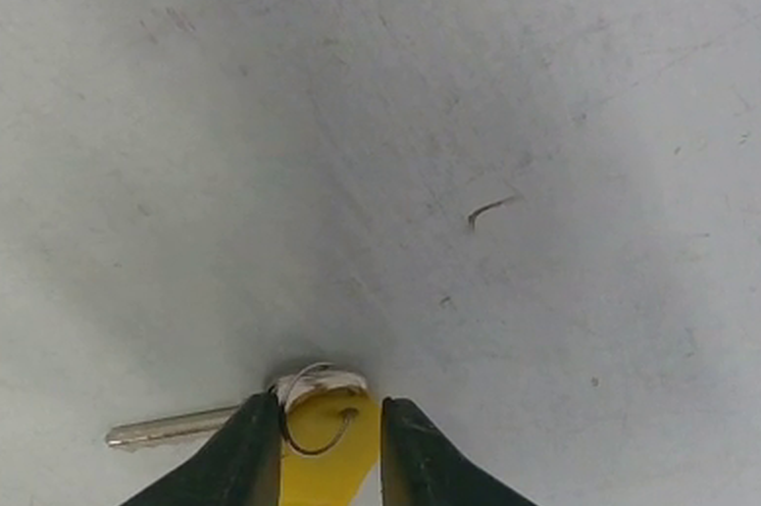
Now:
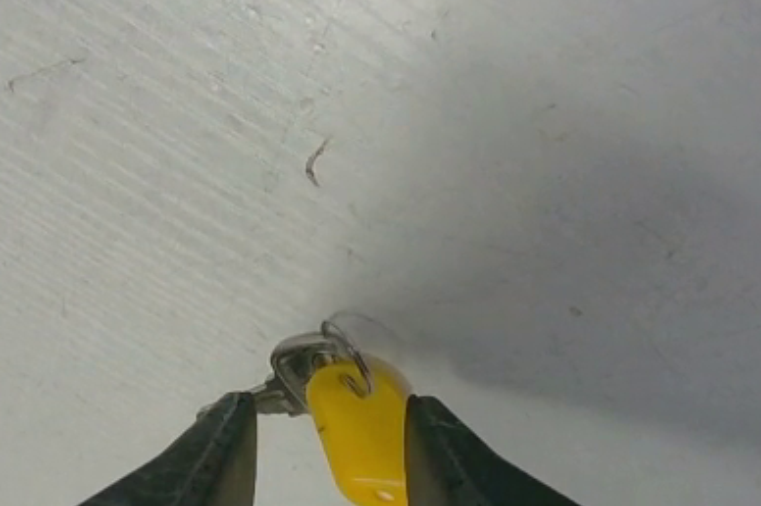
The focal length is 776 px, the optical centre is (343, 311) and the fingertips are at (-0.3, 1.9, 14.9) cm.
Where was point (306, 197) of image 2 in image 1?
[446, 240]
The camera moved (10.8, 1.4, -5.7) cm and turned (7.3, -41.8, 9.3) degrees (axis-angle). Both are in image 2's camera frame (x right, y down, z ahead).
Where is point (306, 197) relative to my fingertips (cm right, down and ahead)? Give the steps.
Same point in image 1: (446, 240)
Lens distortion: small
Corrected for the turn = (446, 240) rotated by (-7.3, 41.8, -9.3) degrees = (1225, 246)
Shift in x = 1225 - 306 = 919 px
Pixels from centre = 1225 - 343 = 882 px
Depth = (focal length · move right - pixels from centre · move ahead) / shift = (776 · 10.8 - 882 · (-5.7)) / 919 = (8380.8 - (-5027.4)) / 919 = 13408.2 / 919 = 14.6 cm
Right of the camera = (x - centre x) · depth / focal length = (306 - 343) · 14.6 / 776 = -0.7 cm
Down from the camera = (y - centre y) · depth / focal length = (197 - 311) · 14.6 / 776 = -2.1 cm
Offset = (right, down, depth) - fingertips = (-0.7, -2.1, 14.6) - (-0.3, 1.9, 14.9) = (-0.4, -4.0, -0.3) cm
Between the fingers? no
